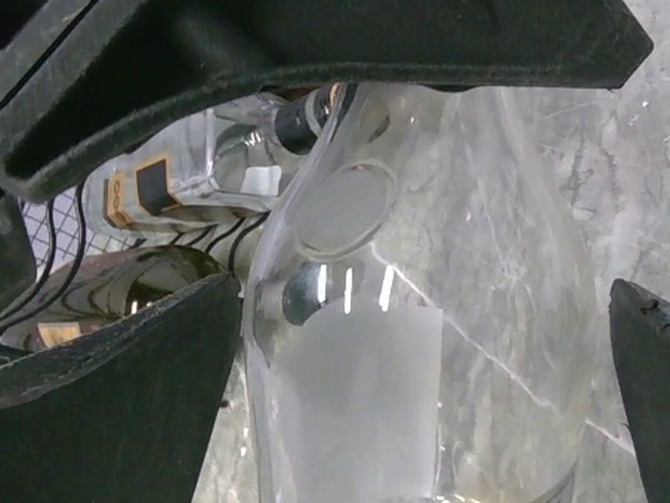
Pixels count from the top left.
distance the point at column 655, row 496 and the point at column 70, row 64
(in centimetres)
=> Measured point to point, the point at column 655, row 496 and the point at column 70, row 64 are 12.3 cm apart.
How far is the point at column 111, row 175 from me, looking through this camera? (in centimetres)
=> The point at column 111, row 175 has a depth from the camera of 47.5 cm.
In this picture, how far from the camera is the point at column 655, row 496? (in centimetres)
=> The depth of the point at column 655, row 496 is 11.2 cm.
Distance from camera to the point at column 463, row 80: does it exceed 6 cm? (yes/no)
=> yes
